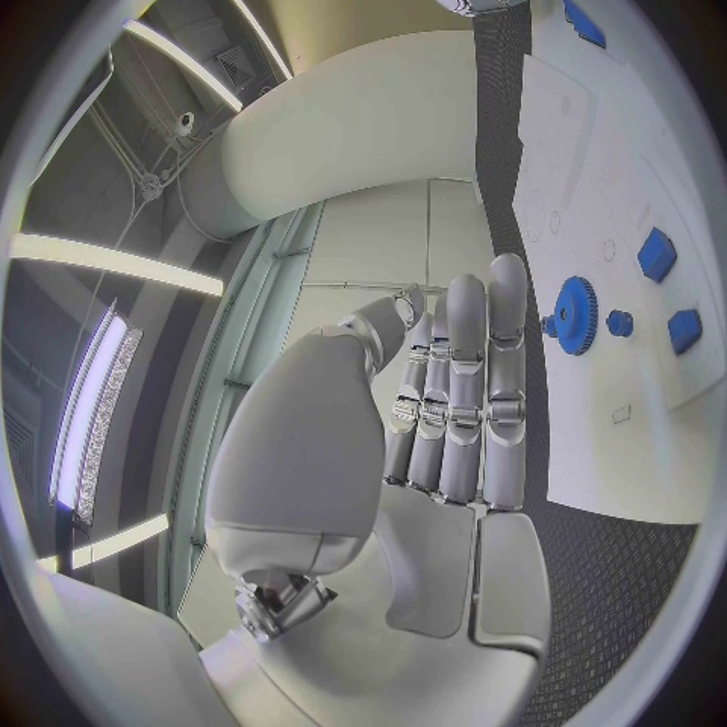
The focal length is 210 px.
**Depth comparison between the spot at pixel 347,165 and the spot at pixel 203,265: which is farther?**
Checking the spot at pixel 347,165 against the spot at pixel 203,265, the farther from the camera turns out to be the spot at pixel 203,265.

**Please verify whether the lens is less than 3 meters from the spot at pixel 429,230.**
Yes.

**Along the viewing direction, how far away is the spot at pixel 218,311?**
From the look of it, the spot at pixel 218,311 is 1.53 meters from the camera.

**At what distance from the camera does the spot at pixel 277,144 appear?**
The estimated depth of the spot at pixel 277,144 from the camera is 0.88 meters.

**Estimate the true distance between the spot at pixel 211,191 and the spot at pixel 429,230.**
Taking depth into account, the spot at pixel 211,191 and the spot at pixel 429,230 are 1.69 meters apart.

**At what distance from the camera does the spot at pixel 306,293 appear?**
Along the camera's viewing axis, the spot at pixel 306,293 is 1.43 meters out.

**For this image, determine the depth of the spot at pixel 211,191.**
The distance between the lens and the spot at pixel 211,191 is 1.13 meters.

